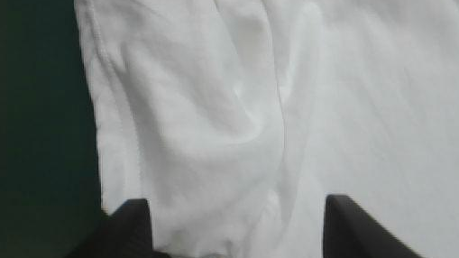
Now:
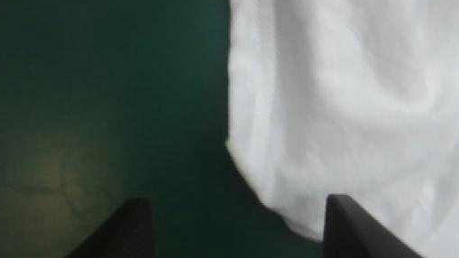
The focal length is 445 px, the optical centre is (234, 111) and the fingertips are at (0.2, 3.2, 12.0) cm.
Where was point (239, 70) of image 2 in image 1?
[105, 146]
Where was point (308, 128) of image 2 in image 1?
[169, 176]
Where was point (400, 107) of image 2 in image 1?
[233, 140]
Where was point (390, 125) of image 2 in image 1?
[227, 156]
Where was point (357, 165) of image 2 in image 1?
[211, 193]
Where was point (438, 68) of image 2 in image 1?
[261, 104]
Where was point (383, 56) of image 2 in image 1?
[210, 107]
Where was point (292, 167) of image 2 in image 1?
[163, 209]
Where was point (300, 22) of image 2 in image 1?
[143, 98]
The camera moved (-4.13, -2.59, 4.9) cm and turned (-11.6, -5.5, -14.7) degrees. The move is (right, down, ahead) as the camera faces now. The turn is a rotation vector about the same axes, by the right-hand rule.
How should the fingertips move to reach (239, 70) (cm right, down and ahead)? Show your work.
Same point in image 1: (105, 146)
Lens distortion: small
Without the rotation = (105, 146) rotated by (11.6, 5.5, 14.7) degrees = (156, 28)
Shift in x = 156 - 239 = -83 px
Pixels from centre = 156 - 234 = -78 px
Depth = (focal length * move right - pixels from centre * move ahead) / shift = (445 * (-4.13) - (-78) * 4.9) / (-83) = (-1837.85 - (-382.2)) / (-83) = -1455.65 / (-83) = 17.5 cm
Right of the camera = (x - centre x) * depth / focal length = (239 - 234) * 17.5 / 445 = 0.2 cm
Down from the camera = (y - centre y) * depth / focal length = (70 - 111) * 17.5 / 445 = -1.6 cm
Offset = (right, down, depth) - fingertips = (0.2, -1.6, 17.5) - (0.2, 3.2, 12.0) = (0.0, -4.8, 5.5) cm
Would the fingertips close on that exact spot? no
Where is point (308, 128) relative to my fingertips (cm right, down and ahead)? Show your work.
Same point in image 1: (169, 176)
Lens distortion: small
Without the rotation = (169, 176) rotated by (11.6, 5.5, 14.7) degrees = (209, 73)
Shift in x = 209 - 308 = -99 px
Pixels from centre = 209 - 234 = -25 px
Depth = (focal length * move right - pixels from centre * move ahead) / shift = (445 * (-4.13) - (-25) * 4.9) / (-99) = (-1837.85 - (-122.5)) / (-99) = -1715.35 / (-99) = 17.3 cm
Right of the camera = (x - centre x) * depth / focal length = (308 - 234) * 17.3 / 445 = 2.9 cm
Down from the camera = (y - centre y) * depth / focal length = (128 - 111) * 17.3 / 445 = 0.7 cm
Offset = (right, down, depth) - fingertips = (2.9, 0.7, 17.3) - (0.2, 3.2, 12.0) = (2.7, -2.5, 5.3) cm
Would the fingertips close on that exact spot? no
